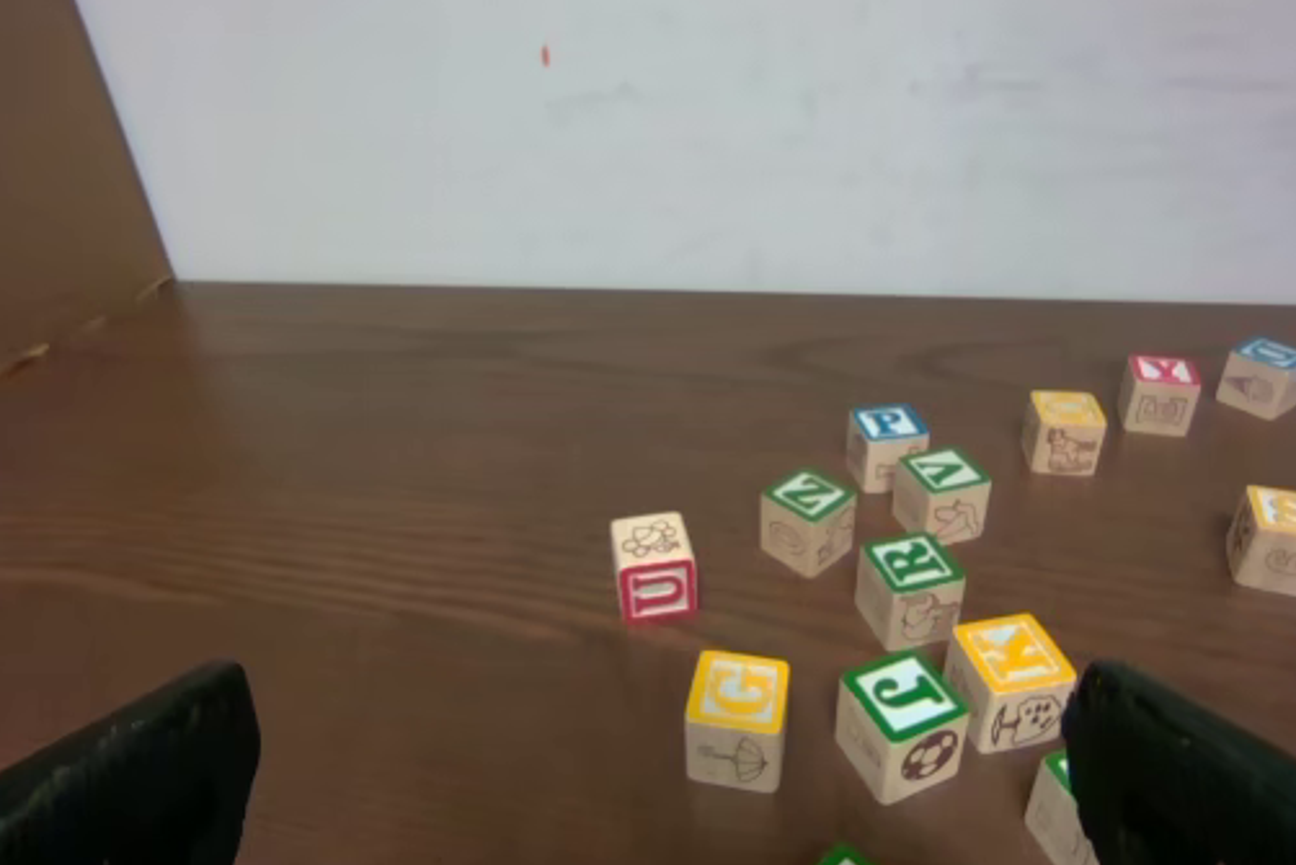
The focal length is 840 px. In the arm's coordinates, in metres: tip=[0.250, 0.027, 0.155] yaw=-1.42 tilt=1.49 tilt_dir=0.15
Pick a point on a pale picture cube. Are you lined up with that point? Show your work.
Pale picture cube: pixel (1286, 538)
Going straight down, the gripper lands: below the picture
Error right in the picture ~ 0.239 m
Error up in the picture ~ 0.186 m
Picture right, in the arm's axes = (cos(yaw), sin(yaw)) = (cos(-1.42), sin(-1.42)) = (0.150, -0.989)
Picture up, in the arm's axes = (-sin(yaw), cos(yaw)) = (0.989, 0.150)
Move = error right * picture right + error up * picture up = 0.239 * (0.150, -0.989) + 0.186 * (0.989, 0.150) = (0.220, -0.208) m
New position = tip + move = (0.250, 0.027) + (0.220, -0.208) = (0.470, -0.181) m
Length of the move = sqrt(0.220**2 + (-0.208)**2) = 0.303 m
Lined up (within 0.02 m)? 0.303 >= 0.02, so no
